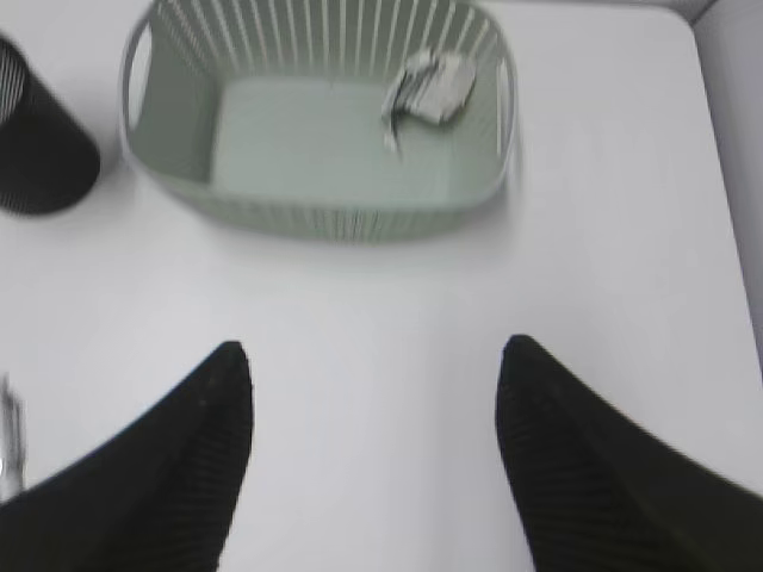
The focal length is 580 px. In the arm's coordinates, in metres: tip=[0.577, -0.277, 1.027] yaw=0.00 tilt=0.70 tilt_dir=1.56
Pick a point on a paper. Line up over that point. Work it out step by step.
Paper: pixel (430, 85)
Going straight down, the gripper lands at: (368, 414)
Gap right in the image ≈ 0.039 m
Gap up in the image ≈ 0.198 m
Image right, in the arm's axes = (cos(yaw), sin(yaw)) = (cos(0.00), sin(0.00)) = (1.000, 0.000)
Image up, in the arm's axes = (-sin(yaw), cos(yaw)) = (0.000, 1.000)
Move = gap right × image right + gap up × image up = 0.039 × (1.000, 0.000) + 0.198 × (0.000, 1.000) = (0.039, 0.198) m
Target = tip + move = (0.577, -0.277) + (0.039, 0.198) = (0.616, -0.079) m
Length of the move = √(0.039² + 0.198²) = 0.202 m
Lined up already (within 0.02 m)? 0.202 ≥ 0.02, so no
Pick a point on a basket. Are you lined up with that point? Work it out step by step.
Basket: pixel (316, 215)
Going straight down, the gripper lands at: (368, 414)
Gap right in the image ≈ -0.028 m
Gap up in the image ≈ 0.102 m
Image right, in the arm's axes = (cos(yaw), sin(yaw)) = (cos(0.00), sin(0.00)) = (1.000, 0.000)
Image up, in the arm's axes = (-sin(yaw), cos(yaw)) = (0.000, 1.000)
Move = gap right × image right + gap up × image up = -0.028 × (1.000, 0.000) + 0.102 × (0.000, 1.000) = (-0.028, 0.102) m
Target = tip + move = (0.577, -0.277) + (-0.028, 0.102) = (0.549, -0.175) m
Length of the move = √((-0.028)² + 0.102²) = 0.106 m
Lined up (within 0.02 m)? 0.106 ≥ 0.02, so no
